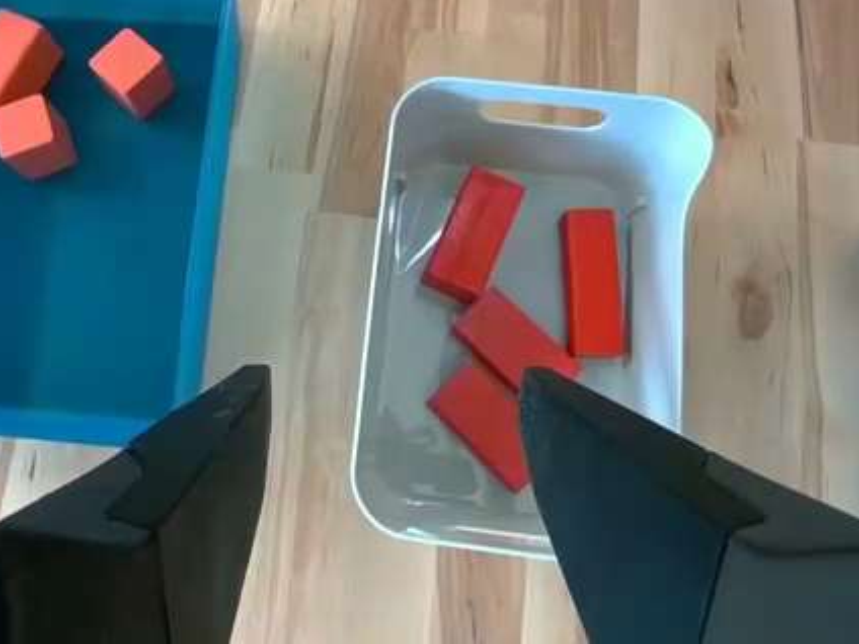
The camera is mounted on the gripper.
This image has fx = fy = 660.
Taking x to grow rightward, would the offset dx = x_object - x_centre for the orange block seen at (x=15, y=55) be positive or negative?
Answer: negative
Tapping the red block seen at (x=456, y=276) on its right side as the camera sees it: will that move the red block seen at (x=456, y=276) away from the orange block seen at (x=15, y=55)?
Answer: no
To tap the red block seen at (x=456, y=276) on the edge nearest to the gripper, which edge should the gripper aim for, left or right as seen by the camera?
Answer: left
